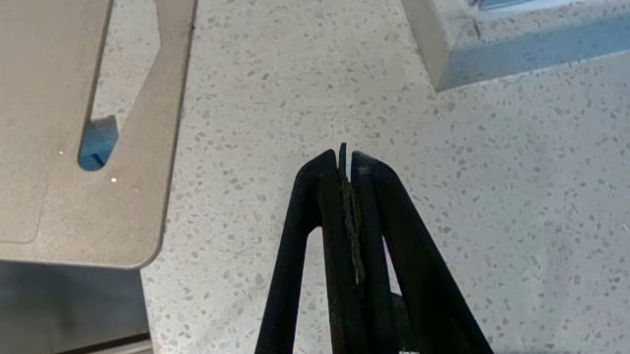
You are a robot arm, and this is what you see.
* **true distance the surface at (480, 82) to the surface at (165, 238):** 6.9 inches.
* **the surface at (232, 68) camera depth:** 13.1 inches.
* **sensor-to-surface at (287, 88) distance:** 12.9 inches.
